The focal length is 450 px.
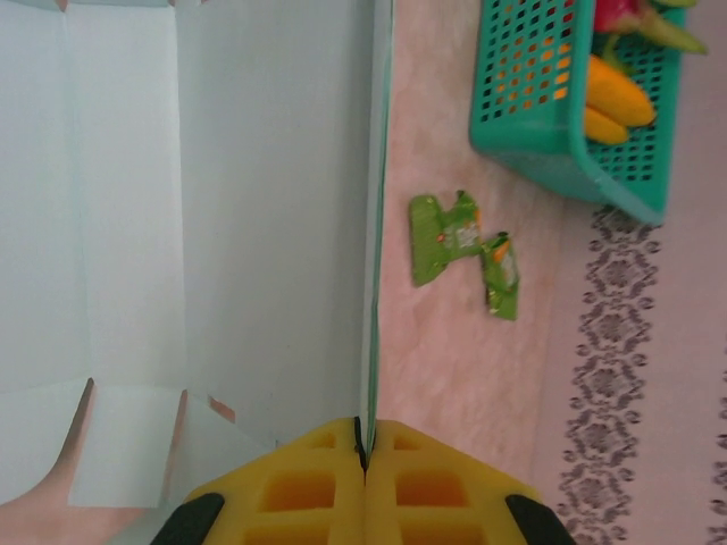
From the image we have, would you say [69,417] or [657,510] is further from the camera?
[657,510]

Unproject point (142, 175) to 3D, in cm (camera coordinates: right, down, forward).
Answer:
(-10.6, -4.9, 21.2)

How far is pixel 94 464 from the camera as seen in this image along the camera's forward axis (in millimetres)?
200

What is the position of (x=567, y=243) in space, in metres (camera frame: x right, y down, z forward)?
(0.241, -0.040, 0.526)

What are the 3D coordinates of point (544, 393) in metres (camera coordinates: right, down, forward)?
(0.212, 0.136, 0.521)

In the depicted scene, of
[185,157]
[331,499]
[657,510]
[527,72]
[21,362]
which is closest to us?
[331,499]

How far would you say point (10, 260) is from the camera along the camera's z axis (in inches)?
7.13

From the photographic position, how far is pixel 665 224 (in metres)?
0.461

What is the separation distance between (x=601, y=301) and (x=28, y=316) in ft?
1.665

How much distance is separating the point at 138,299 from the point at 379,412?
18.6 cm

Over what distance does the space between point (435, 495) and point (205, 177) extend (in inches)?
6.99

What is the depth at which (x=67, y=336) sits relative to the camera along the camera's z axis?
0.646ft

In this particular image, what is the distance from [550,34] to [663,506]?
17.42 inches

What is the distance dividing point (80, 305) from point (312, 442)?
169mm

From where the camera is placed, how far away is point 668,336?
44.6cm

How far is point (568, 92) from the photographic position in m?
0.289

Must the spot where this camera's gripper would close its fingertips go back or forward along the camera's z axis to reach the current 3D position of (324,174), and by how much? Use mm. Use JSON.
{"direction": "forward", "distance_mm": 45}

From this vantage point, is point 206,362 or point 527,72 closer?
point 206,362

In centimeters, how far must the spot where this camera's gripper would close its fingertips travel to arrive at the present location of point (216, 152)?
15.0

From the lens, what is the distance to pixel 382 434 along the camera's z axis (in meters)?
0.083

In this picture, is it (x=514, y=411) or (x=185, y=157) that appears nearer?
(x=185, y=157)

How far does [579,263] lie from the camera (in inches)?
20.20

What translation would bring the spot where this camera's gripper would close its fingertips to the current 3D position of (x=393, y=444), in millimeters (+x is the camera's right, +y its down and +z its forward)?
(5, -5, -13)

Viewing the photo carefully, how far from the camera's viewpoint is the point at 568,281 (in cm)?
51.9

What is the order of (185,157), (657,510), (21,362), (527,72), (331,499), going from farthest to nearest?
(657,510) → (527,72) → (185,157) → (21,362) → (331,499)

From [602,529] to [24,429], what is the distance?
52.0 cm

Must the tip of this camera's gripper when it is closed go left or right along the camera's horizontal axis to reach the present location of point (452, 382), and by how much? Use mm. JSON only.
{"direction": "right", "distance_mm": 77}
